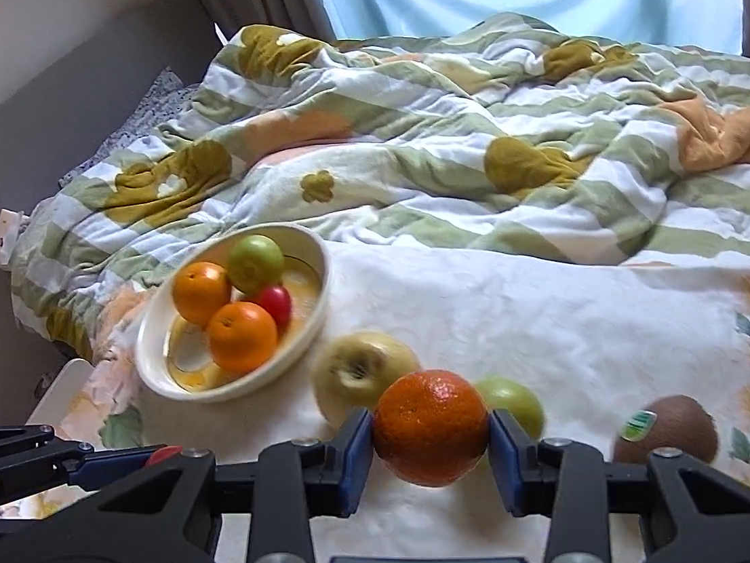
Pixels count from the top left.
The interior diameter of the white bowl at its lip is 186 mm.
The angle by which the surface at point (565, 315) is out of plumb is 90°.
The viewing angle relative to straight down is 49°.
